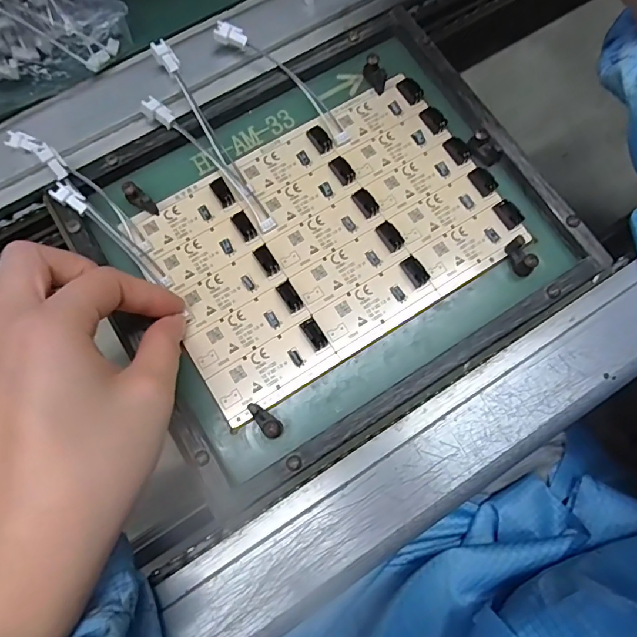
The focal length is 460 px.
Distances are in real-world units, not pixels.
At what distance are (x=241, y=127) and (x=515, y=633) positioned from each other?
33.4cm

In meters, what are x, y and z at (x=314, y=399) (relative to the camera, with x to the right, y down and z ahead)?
(-0.002, 0.042, 0.236)

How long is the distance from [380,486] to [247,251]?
0.458 ft

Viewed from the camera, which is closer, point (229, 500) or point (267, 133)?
point (229, 500)

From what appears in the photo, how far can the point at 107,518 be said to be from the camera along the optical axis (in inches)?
6.16

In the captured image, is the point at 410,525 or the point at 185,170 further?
the point at 185,170

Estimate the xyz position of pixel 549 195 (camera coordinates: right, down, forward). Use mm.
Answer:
(128, -69, 256)

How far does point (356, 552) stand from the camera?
0.691ft

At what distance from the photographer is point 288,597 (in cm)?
20.5

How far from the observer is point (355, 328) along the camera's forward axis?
0.246 m

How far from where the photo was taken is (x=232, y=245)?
255 mm

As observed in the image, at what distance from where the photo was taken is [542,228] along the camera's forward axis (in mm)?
260

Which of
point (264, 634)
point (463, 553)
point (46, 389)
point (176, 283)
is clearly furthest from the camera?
point (463, 553)

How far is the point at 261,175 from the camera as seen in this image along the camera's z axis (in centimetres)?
26.6

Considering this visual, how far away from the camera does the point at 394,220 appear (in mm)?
260

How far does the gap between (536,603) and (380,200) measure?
0.836ft

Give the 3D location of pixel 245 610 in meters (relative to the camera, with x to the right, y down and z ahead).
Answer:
(-0.032, 0.129, 0.203)

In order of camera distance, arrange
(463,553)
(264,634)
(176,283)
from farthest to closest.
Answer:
(463,553) → (176,283) → (264,634)

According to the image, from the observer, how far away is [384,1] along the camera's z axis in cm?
29.1

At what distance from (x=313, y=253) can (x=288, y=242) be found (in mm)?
15

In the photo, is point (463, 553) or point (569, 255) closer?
point (569, 255)

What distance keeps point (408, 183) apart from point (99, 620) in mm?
250

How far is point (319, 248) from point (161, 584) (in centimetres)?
18.4
